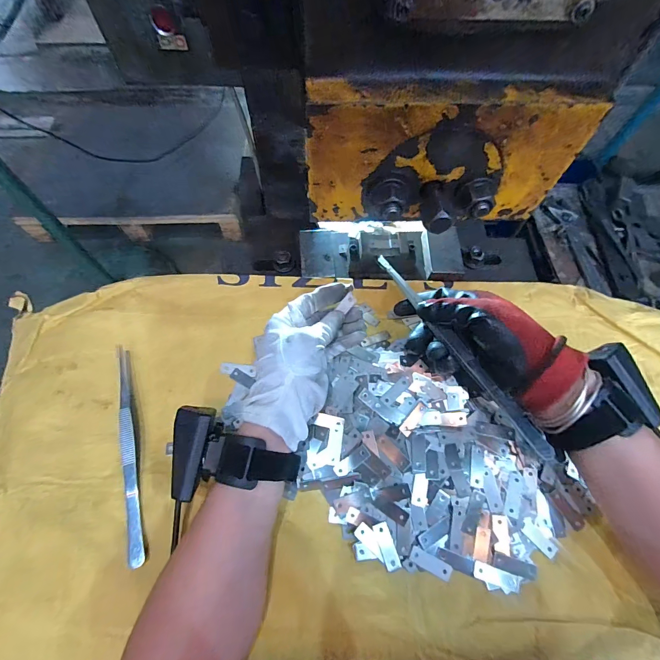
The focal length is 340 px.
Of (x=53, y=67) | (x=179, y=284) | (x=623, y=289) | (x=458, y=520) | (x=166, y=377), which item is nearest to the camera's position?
(x=458, y=520)

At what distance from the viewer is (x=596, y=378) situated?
26.1 cm

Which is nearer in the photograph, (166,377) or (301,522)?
(301,522)

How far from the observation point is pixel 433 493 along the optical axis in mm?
301

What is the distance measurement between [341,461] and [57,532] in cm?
23.9

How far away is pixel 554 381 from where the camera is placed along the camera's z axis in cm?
27.1

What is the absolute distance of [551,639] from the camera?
0.869 feet

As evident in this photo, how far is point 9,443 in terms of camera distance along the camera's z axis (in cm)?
30.6

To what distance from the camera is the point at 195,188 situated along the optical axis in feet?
3.949

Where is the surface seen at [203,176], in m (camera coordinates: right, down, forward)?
(-0.444, -0.536, 1.201)

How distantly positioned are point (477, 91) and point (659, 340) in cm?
36.0

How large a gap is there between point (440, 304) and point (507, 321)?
0.059 m

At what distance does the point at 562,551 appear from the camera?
29.0 centimetres

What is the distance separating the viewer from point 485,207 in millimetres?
228

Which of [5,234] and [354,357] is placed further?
[5,234]

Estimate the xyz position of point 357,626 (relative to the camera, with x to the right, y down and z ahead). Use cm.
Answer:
(2.1, 22.9, 26.4)

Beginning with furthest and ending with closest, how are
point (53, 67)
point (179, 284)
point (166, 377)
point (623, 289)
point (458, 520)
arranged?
point (53, 67) → point (623, 289) → point (179, 284) → point (166, 377) → point (458, 520)

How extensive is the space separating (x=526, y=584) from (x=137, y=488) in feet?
1.099

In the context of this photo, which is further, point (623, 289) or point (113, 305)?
point (623, 289)

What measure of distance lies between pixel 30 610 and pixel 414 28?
454 mm

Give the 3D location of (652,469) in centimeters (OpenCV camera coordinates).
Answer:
(22.4, 9.7, 23.9)

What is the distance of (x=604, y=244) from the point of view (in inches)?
28.35

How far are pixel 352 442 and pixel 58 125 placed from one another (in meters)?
1.673
